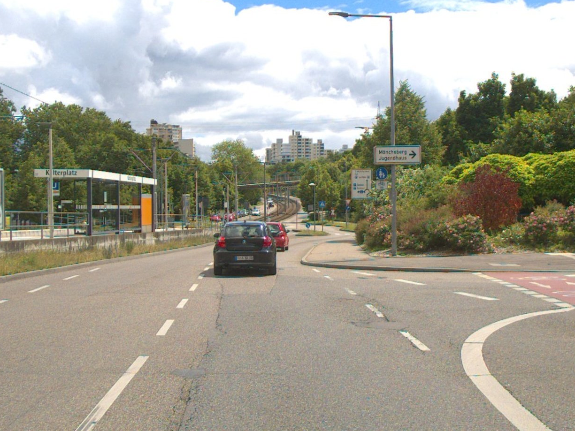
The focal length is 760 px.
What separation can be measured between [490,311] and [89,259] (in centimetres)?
1562

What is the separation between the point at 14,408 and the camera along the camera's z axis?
6.23m

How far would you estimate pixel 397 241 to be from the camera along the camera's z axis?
2816 centimetres

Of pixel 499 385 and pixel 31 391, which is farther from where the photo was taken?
pixel 499 385

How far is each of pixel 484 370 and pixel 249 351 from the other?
271 centimetres

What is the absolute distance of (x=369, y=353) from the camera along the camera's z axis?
8979 mm

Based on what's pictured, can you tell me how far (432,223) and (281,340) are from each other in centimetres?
1815

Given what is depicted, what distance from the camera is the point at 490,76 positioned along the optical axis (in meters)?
62.5

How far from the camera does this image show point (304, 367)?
317 inches

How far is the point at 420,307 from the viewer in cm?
1324

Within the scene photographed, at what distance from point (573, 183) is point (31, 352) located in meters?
31.8

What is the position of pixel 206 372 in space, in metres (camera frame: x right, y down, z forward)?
(-0.83, 1.53, 7.74)

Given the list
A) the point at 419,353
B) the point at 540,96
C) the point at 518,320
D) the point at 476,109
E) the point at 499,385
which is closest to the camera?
the point at 499,385

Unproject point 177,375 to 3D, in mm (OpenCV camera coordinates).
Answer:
(-1102, 1532, 7569)

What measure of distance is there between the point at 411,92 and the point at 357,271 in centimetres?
3375

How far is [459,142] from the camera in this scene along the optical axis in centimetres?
6107

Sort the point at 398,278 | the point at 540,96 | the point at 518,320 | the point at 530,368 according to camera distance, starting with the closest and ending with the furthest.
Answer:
the point at 530,368 → the point at 518,320 → the point at 398,278 → the point at 540,96

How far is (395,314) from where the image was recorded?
12486 mm

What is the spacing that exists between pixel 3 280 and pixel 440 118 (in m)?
51.5

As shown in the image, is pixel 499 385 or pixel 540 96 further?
pixel 540 96

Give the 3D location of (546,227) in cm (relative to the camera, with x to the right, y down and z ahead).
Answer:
(864, 39, 2546)

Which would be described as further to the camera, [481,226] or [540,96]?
[540,96]

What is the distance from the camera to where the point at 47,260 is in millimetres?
22494
